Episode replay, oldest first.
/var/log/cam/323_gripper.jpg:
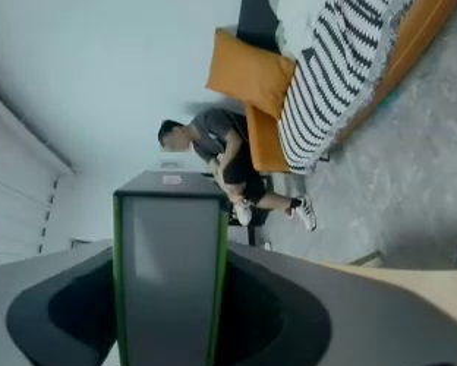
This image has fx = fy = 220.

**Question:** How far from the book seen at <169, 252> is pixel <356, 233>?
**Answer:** 57.7 in

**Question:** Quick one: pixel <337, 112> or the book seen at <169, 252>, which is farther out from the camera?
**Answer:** pixel <337, 112>

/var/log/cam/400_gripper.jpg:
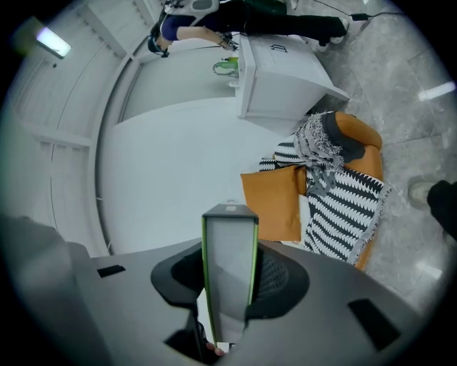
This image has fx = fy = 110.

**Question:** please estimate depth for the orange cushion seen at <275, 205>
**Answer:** 27.3 in

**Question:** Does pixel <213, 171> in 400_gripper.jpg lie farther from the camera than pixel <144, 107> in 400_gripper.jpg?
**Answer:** no

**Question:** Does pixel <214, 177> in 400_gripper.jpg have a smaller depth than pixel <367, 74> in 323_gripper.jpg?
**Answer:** no

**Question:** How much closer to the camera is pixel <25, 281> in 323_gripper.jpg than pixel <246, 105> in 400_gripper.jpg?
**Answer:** 27.8 in

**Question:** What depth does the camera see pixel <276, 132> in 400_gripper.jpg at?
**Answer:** 36.3 in

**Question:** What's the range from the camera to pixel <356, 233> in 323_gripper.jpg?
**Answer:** 50.9 in

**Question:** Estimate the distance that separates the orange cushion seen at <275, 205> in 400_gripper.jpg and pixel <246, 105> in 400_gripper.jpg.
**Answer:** 31.1 in

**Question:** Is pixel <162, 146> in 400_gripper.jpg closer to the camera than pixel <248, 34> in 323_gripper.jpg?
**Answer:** yes

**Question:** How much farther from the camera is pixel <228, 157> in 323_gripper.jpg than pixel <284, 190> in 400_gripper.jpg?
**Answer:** 35.2 in

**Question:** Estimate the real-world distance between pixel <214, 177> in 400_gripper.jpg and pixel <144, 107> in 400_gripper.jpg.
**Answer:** 58.9 in

